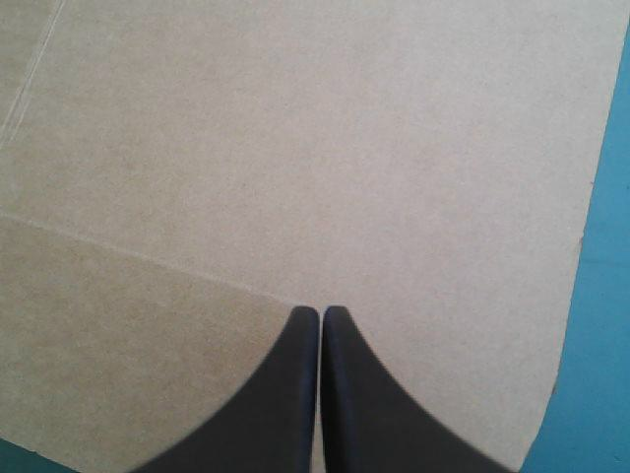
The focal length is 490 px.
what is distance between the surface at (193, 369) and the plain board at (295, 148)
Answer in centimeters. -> 11.1 cm
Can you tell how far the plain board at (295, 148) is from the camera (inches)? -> 9.1 in
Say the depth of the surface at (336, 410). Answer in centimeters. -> 7.9 cm
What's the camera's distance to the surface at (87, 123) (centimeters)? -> 24.7 cm
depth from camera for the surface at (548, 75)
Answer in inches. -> 8.9 in
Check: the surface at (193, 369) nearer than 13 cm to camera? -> No
